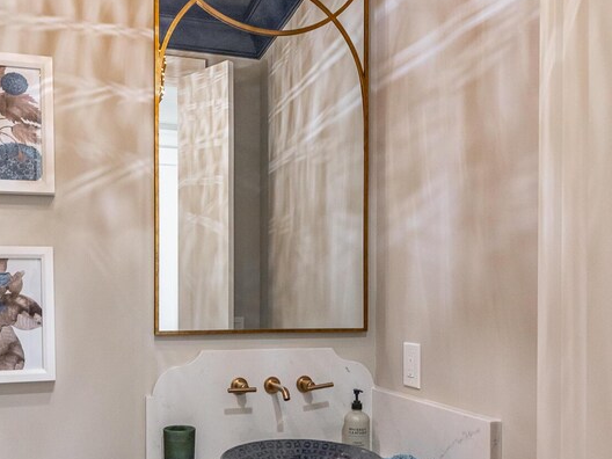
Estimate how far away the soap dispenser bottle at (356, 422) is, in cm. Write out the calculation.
Edge pixels: (356, 389), (356, 446)
Physical size: about 17.1 cm
Size in pixels = 446 - 389 = 57 px
Focal length: about 650 px
Depth = focal length * physical size / size in pixels = 650 * 17.1 / 57 = 195.0 cm
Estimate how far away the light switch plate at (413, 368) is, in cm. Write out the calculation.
Edge pixels: (412, 342), (411, 389)
Physical size: about 13.4 cm
Size in pixels = sqrt((412 - 411)^2 + (389 - 342)^2) = 47 px
Depth = focal length * physical size / size in pixels = 650 * 13.4 / 47 = 185.3 cm
